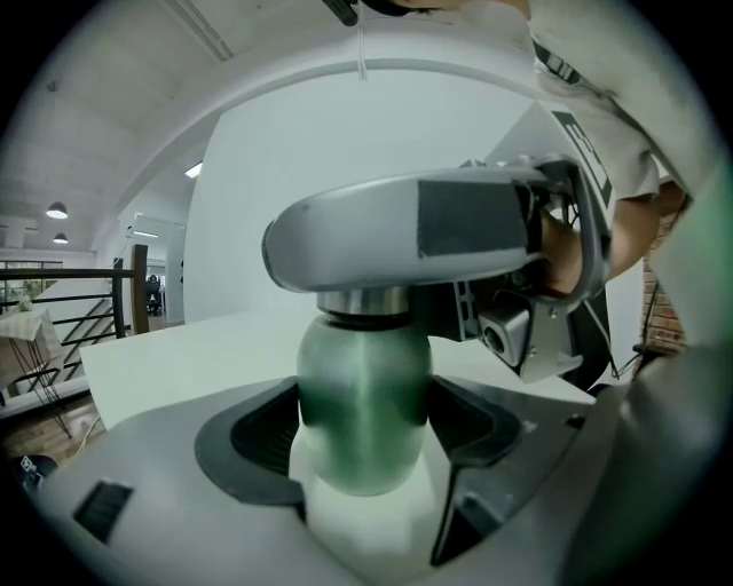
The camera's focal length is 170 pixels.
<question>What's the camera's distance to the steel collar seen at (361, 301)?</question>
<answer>0.085 m</answer>
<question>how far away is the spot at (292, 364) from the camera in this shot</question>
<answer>0.231 m</answer>
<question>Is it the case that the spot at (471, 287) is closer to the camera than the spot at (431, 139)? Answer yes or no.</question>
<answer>yes</answer>
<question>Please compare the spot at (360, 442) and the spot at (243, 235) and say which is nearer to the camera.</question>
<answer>the spot at (360, 442)</answer>
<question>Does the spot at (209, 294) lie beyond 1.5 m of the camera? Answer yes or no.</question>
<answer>no</answer>
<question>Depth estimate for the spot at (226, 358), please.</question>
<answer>0.222 m</answer>
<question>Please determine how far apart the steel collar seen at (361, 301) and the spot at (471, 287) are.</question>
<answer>0.078 m</answer>
